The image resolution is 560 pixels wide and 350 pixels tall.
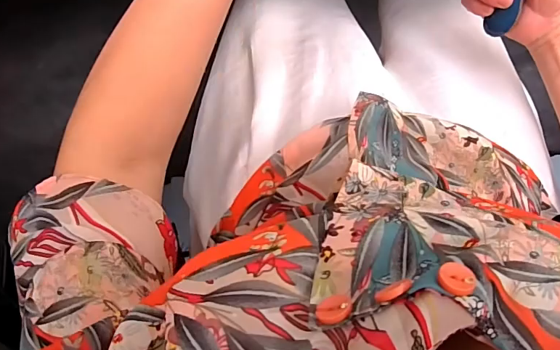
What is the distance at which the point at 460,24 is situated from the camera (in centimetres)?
46.5

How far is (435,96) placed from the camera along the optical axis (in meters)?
0.354

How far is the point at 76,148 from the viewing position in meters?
0.244

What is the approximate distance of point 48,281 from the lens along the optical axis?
19.1 centimetres

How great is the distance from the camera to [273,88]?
39.0 centimetres

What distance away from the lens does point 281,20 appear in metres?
0.461

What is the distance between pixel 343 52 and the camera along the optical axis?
1.339ft

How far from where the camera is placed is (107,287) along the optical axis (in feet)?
0.624

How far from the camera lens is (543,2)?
29.1cm
